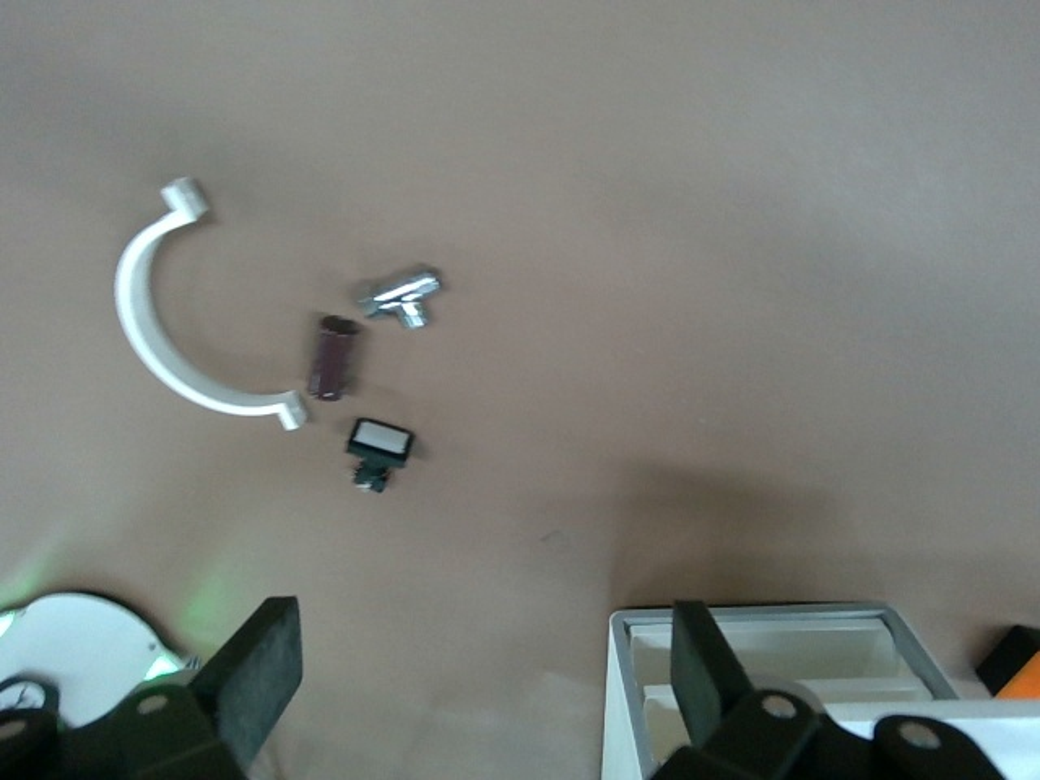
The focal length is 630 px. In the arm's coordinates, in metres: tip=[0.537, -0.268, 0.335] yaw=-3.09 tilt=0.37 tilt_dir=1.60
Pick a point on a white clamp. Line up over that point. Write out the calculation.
White clamp: at (135, 307)
Going straight down, the gripper lands at: (513, 277)
Error right in the picture ≈ -0.284 m
Error up in the picture ≈ -0.014 m
Picture right, in the arm's axes = (cos(yaw), sin(yaw)) = (cos(-3.09), sin(-3.09)) = (-0.999, -0.052)
Picture up, in the arm's axes = (-sin(yaw), cos(yaw)) = (0.052, -0.999)
Move = error right × picture right + error up × picture up = -0.284 × (-0.999, -0.052) + (-0.014) × (0.052, -0.999) = (0.283, 0.029) m
Target = tip + move = (0.537, -0.268) + (0.283, 0.029) = (0.820, -0.239) m
Length of the move = √(0.283² + 0.029²) = 0.284 m
Lined up before moving (within 0.02 m)? 0.284 ≥ 0.02, so no
